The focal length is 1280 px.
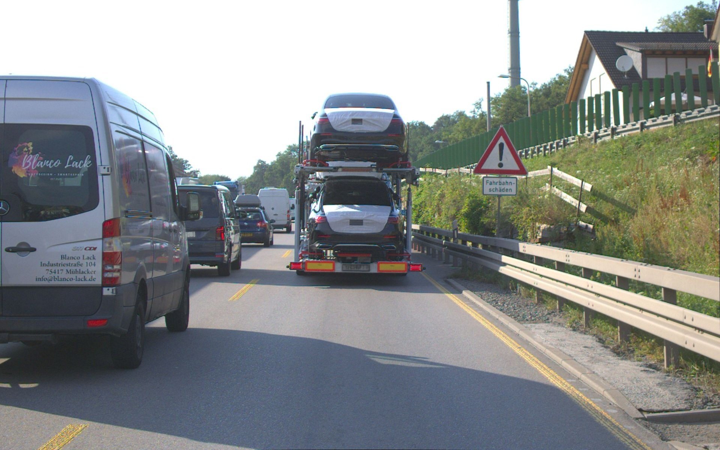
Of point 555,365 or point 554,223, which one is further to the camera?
point 554,223

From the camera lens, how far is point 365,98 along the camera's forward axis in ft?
78.2

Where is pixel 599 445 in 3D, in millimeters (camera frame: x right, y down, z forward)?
(1567, 1447, 8329)

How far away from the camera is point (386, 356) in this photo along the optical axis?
43.2ft

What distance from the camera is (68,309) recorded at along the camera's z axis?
33.6 feet

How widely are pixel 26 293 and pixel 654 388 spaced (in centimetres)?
511

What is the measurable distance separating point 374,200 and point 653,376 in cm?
1327

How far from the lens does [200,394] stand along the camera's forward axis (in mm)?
10401

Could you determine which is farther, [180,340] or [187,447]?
[180,340]

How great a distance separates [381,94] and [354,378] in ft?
42.4

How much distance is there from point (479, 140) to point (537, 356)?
44.7 m

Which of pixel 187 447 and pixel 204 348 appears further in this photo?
pixel 204 348

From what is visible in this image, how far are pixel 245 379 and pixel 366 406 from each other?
1878 mm

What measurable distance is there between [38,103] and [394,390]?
3735mm

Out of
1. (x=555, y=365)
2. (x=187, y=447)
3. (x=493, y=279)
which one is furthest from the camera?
(x=493, y=279)

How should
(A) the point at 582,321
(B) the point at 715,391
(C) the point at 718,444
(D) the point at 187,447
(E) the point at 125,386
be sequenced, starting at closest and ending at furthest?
(D) the point at 187,447, (C) the point at 718,444, (B) the point at 715,391, (E) the point at 125,386, (A) the point at 582,321

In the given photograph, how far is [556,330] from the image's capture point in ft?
49.9

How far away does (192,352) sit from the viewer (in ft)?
43.7

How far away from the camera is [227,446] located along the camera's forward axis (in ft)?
27.2

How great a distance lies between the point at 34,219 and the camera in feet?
33.1

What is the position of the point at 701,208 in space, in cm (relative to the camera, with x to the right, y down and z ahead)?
(591, -21, 2210)

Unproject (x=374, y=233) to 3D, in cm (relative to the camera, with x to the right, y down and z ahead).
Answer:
(31, 24, 2386)

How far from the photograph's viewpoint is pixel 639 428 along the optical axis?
897 cm
